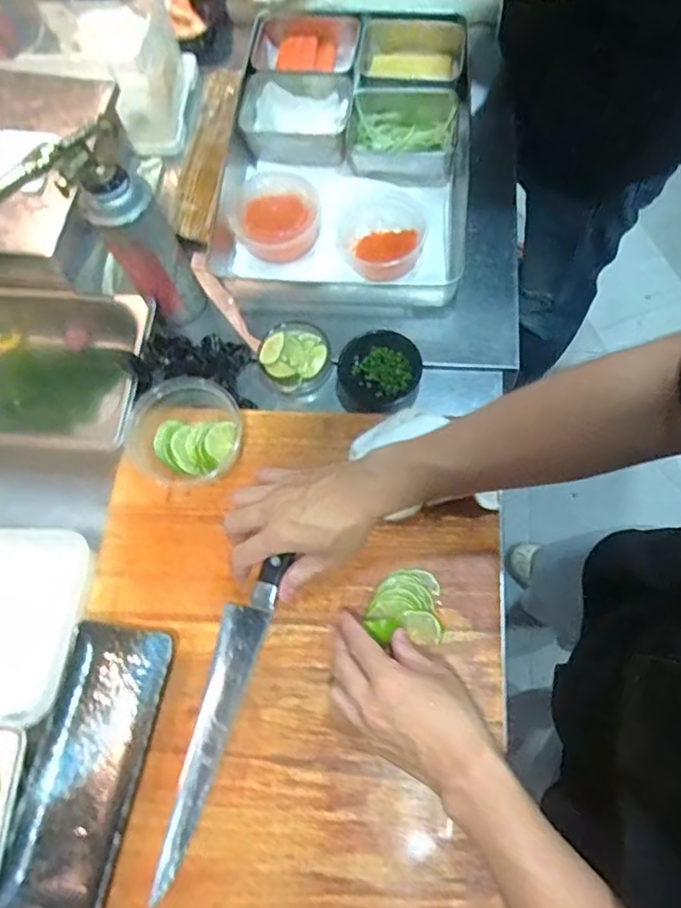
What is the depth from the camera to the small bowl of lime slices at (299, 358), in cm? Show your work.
Edges: (256, 358), (331, 358)
Physical size parallel to the image plane: about 8.5 cm
Size in the image = 331 - 256 = 75 px
Focal length: about 570 px
Distance = focal length * physical size / size in the image = 570 * 8.5 / 75 = 64.6 cm
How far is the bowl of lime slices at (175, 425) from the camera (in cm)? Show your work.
Edges: (125, 432), (243, 432)
Physical size parallel to the image plane: about 11.3 cm
Size in the image = 243 - 125 = 118 px
Distance = focal length * physical size / size in the image = 570 * 11.3 / 118 = 54.6 cm
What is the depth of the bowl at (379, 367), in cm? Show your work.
Edges: (336, 371), (422, 371)
Physical size parallel to the image plane: about 9.3 cm
Size in the image = 422 - 336 = 86 px
Distance = focal length * physical size / size in the image = 570 * 9.3 / 86 = 61.6 cm
